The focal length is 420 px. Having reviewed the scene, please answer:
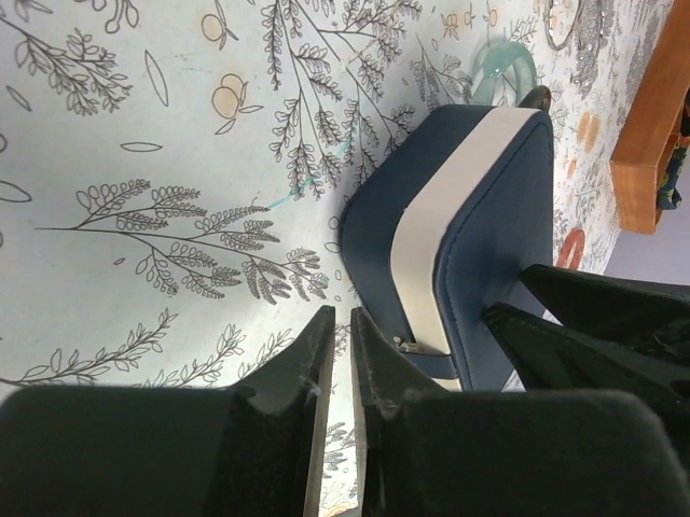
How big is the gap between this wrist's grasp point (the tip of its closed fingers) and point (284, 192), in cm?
5.0

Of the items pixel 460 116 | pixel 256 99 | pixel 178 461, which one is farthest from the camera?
pixel 460 116

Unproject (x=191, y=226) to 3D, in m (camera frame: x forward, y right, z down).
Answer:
(0.132, -0.049, -0.012)

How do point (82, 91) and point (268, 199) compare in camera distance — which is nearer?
point (82, 91)

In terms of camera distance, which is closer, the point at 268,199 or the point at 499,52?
the point at 268,199

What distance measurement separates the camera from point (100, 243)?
0.375 feet

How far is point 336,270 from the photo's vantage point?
19.1 cm

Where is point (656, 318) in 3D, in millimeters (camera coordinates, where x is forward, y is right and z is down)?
(186, 139, 24)

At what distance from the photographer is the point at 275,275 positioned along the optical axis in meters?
0.17

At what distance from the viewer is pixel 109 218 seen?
0.11 metres

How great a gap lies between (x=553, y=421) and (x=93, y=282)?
0.395ft

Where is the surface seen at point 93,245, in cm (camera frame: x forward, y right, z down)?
(11.3, -6.9, -0.5)

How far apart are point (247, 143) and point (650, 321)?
190mm

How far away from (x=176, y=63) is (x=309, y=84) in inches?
1.96

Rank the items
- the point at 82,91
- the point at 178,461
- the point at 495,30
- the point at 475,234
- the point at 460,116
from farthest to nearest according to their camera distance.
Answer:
the point at 495,30 → the point at 460,116 → the point at 475,234 → the point at 82,91 → the point at 178,461

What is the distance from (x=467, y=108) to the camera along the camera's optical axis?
195 mm

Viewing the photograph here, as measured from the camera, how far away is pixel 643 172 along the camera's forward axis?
0.51 meters

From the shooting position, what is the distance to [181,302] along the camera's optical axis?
13.8 centimetres

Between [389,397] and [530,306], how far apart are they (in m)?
0.21

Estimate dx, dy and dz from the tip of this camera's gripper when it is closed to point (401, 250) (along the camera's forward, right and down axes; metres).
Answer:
(0.011, 0.024, -0.024)

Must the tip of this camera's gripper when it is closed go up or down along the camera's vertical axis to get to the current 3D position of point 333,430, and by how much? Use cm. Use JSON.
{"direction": "down", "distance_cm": 7.3}

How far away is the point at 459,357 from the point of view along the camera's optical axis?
0.623 feet

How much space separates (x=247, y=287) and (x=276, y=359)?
64 millimetres

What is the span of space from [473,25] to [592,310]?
0.16 metres

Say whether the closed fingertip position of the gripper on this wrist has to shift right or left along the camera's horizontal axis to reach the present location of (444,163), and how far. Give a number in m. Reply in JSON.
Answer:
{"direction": "right", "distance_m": 0.044}

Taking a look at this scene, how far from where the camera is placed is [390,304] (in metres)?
0.19

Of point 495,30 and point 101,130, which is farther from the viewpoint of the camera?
point 495,30
